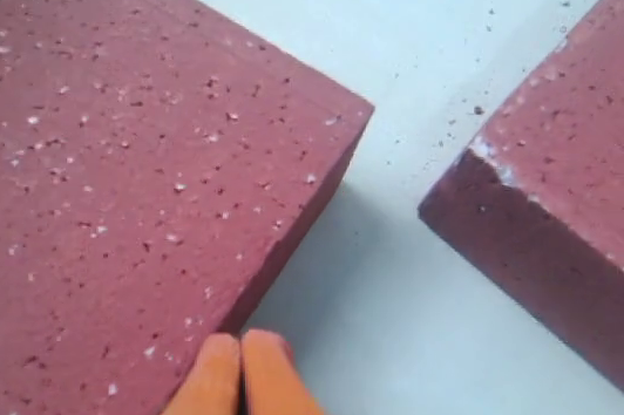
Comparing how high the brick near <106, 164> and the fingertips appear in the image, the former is higher.
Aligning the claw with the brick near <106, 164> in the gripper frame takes 1.3 in to the left and 1.4 in up.
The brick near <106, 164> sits 2.4 in from the gripper's fingertips.
